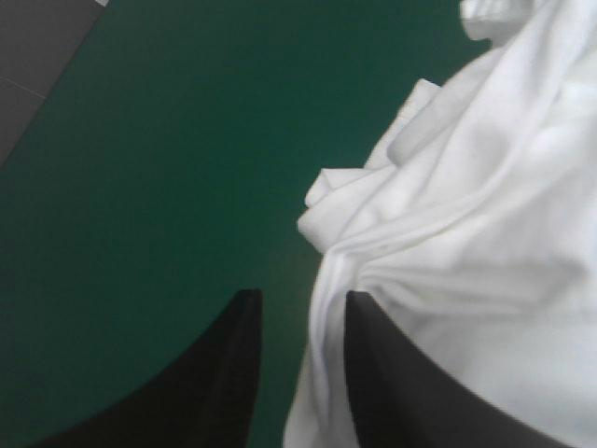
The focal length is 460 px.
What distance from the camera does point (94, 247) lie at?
1.134 ft

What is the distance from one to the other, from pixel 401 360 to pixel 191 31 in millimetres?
341

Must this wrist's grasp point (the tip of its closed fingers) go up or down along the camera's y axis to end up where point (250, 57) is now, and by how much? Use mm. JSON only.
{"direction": "up", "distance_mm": 131}

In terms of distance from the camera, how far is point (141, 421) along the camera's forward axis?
64 millimetres

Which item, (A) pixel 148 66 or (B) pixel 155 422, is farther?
(A) pixel 148 66

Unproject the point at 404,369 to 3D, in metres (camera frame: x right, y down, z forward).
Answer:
(0.019, 0.029, 0.082)

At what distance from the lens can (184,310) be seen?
10.65 inches

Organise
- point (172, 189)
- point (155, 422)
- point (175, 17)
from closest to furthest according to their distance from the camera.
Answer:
1. point (155, 422)
2. point (172, 189)
3. point (175, 17)

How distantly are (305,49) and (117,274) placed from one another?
0.646 ft

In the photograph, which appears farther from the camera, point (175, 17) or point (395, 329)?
point (175, 17)

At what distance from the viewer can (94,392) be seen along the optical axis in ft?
0.954

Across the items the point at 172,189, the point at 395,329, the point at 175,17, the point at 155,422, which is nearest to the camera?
the point at 155,422

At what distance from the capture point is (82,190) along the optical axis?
382 millimetres

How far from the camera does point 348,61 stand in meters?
0.264

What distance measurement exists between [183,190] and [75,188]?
5.31 inches

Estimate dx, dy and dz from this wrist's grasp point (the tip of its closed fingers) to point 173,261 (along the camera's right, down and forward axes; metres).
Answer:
(-0.079, 0.005, 0.169)

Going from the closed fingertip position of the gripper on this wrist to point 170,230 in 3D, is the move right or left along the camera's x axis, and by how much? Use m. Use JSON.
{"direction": "left", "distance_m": 0.085}

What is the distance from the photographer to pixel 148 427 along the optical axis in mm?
63

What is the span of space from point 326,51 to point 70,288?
0.826 feet

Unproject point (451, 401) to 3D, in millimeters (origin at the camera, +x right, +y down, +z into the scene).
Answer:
(24, 31, 72)

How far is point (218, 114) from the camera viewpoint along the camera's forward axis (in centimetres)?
31.6

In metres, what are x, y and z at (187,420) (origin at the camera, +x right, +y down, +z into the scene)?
(-0.015, 0.030, 0.065)

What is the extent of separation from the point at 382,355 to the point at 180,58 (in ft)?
1.077

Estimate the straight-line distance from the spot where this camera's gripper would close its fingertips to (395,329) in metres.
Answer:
0.032

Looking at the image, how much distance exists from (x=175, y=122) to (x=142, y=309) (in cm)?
13.5

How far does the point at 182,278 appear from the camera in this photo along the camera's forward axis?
0.281 meters
